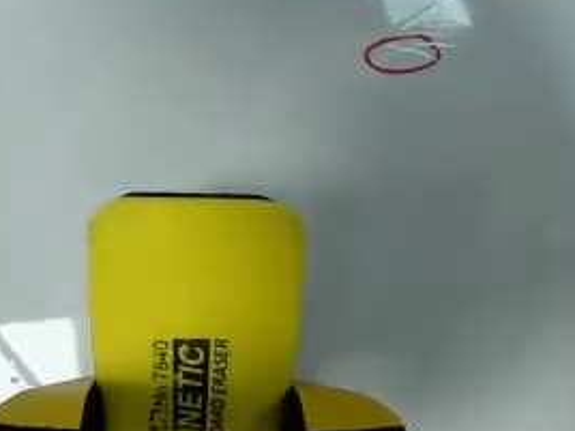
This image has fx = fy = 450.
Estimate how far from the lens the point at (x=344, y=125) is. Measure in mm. roughly 189 millimetres
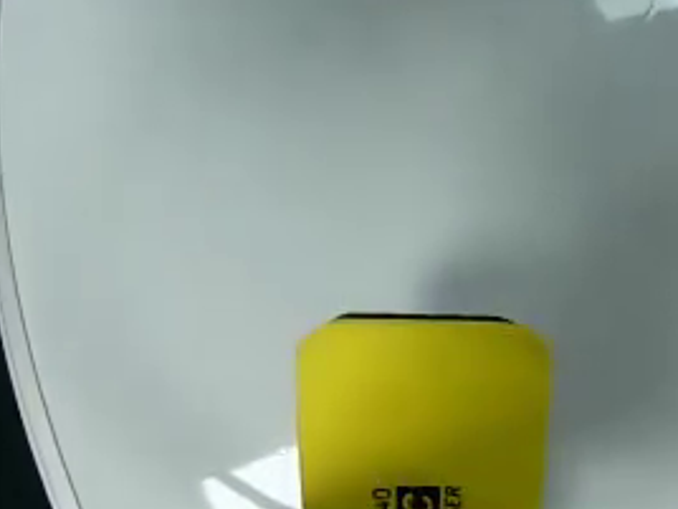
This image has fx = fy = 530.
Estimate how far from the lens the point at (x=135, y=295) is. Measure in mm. roughly 207 millimetres
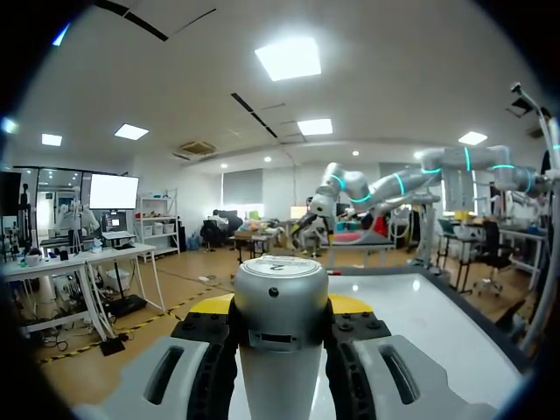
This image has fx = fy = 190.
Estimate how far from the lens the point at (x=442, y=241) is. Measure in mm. roughly 2231 millimetres
